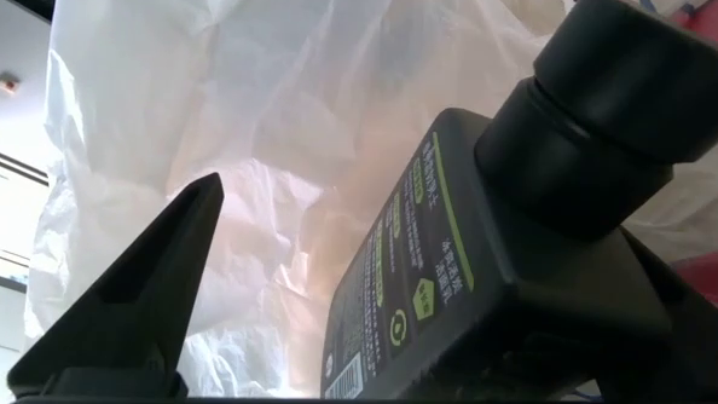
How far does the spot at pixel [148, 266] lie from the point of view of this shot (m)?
about 0.083 m
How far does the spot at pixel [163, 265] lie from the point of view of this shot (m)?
about 0.083 m
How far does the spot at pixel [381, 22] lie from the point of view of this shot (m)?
about 0.156 m
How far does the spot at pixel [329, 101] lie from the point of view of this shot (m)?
about 0.159 m
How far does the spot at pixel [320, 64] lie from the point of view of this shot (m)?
about 0.154 m
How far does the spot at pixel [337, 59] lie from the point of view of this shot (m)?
about 0.154 m
